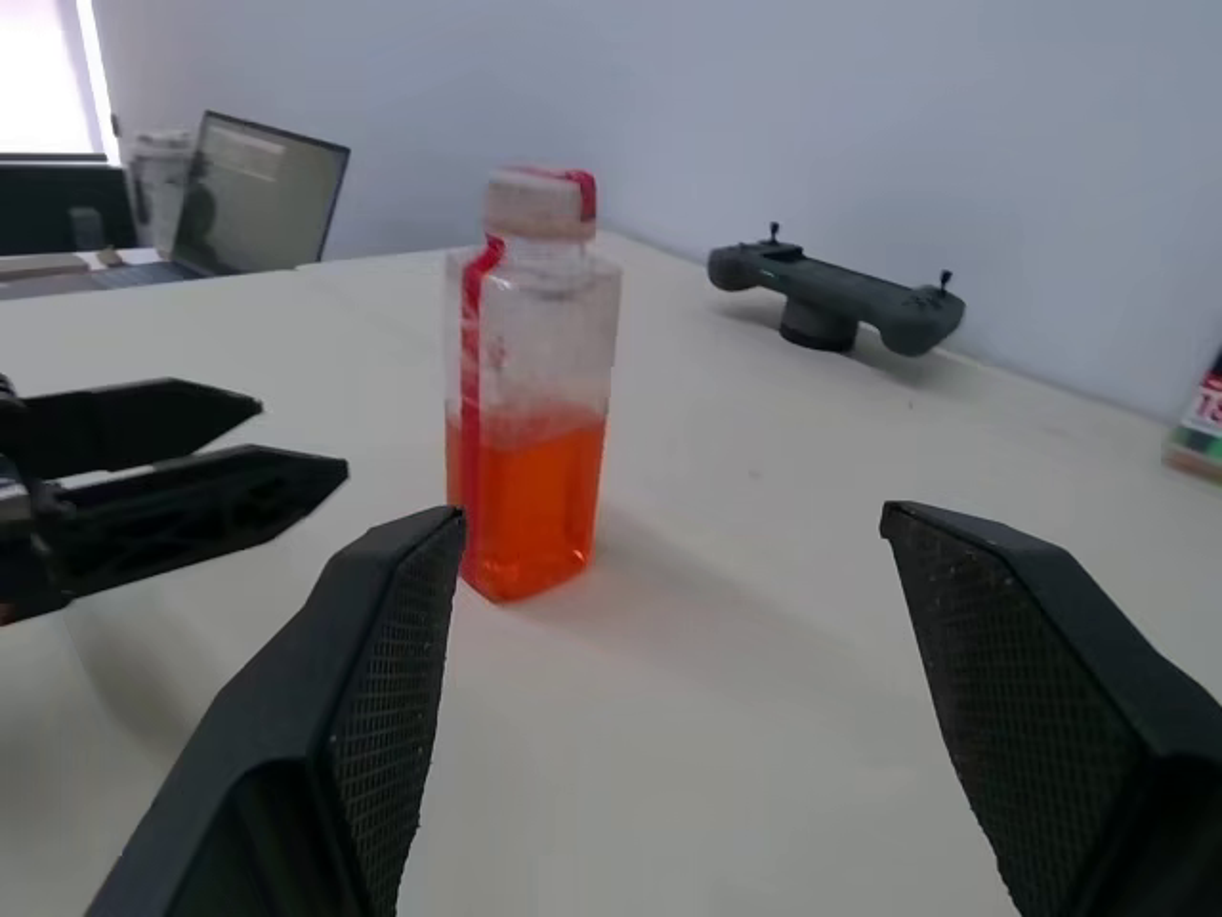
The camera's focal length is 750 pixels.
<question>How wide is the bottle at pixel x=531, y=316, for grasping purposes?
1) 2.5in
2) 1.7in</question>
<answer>1)</answer>
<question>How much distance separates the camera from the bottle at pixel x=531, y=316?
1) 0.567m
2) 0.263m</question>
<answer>2)</answer>
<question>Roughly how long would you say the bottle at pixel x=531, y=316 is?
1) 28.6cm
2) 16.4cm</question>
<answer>2)</answer>
